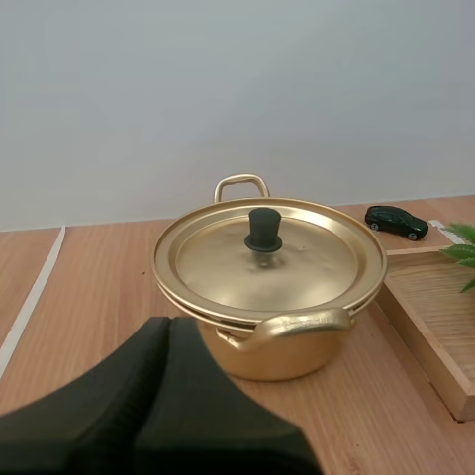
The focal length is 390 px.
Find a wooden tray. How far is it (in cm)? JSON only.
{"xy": [449, 329], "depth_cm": 29.8}
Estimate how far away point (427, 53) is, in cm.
42.4
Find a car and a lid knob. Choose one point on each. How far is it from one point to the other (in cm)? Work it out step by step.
Car: at (395, 220), depth ≈ 43.3 cm
Lid knob: at (262, 239), depth ≈ 27.8 cm
Gap across the image ≈ 17.1 cm
Depth gap = 43.3 - 27.8 = 15.5 cm
Straight-line distance = sqrt(gap across the image^2 + depth gap^2) = sqrt(17.1^2 + 15.5^2) = 23.1 cm
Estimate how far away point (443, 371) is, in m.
0.251
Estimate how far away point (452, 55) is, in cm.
42.7
